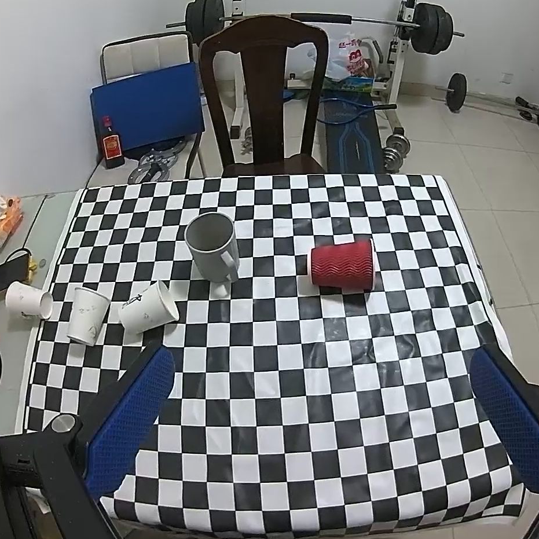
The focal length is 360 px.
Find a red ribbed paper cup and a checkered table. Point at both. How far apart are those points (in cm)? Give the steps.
Red ribbed paper cup: at (344, 266), depth: about 56.7 cm
Checkered table: at (325, 373), depth: about 52.4 cm
Offset across the image: about 16.5 cm
Depth offset = 56.7 - 52.4 = 4.3 cm
Distance = sqrt(offset across the image^2 + depth offset^2) = sqrt(16.5^2 + 4.3^2) = 17.1 cm
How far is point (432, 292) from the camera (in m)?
0.623
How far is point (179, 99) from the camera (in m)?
1.206
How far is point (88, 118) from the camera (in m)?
1.091
